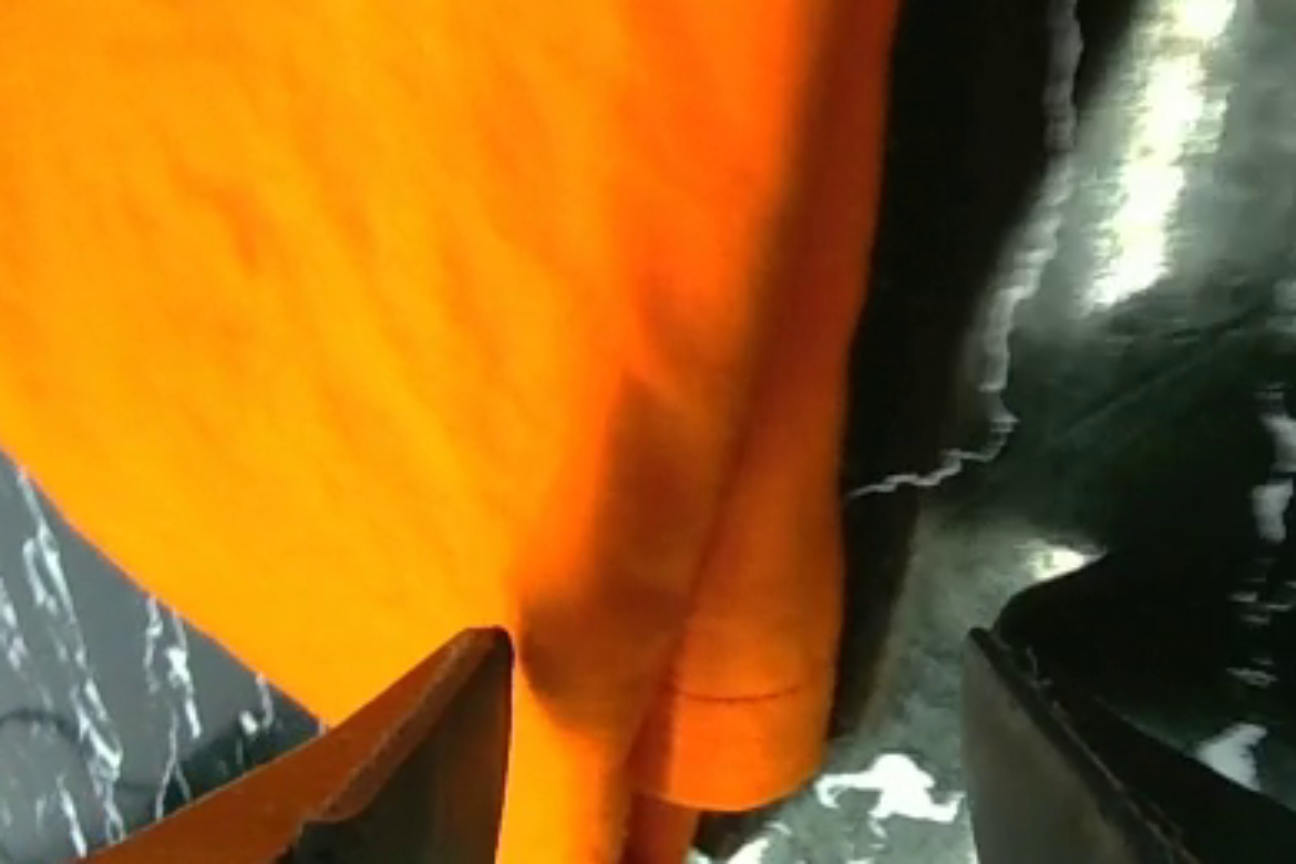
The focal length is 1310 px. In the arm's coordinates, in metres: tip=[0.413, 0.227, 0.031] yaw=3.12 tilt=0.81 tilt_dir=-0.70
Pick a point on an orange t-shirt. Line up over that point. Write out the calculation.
Orange t-shirt: at (360, 74)
Spot straight below the gripper: (732, 655)
Offset right in the picture: about -0.039 m
Offset up in the picture: about 0.062 m
Picture right, in the arm's axes = (cos(yaw), sin(yaw)) = (cos(3.12), sin(3.12)) = (-1.000, 0.022)
Picture up, in the arm's axes = (-sin(yaw), cos(yaw)) = (-0.022, -1.000)
Move = offset right * picture right + offset up * picture up = -0.039 * (-1.000, 0.022) + 0.062 * (-0.022, -1.000) = (0.038, -0.063) m
New position = tip + move = (0.413, 0.227) + (0.038, -0.063) = (0.451, 0.164) m
Length of the move = sqrt(0.038^2 + (-0.063)^2) = 0.074 m
Lined up already (within 0.02 m)? 0.074 >= 0.02, so no
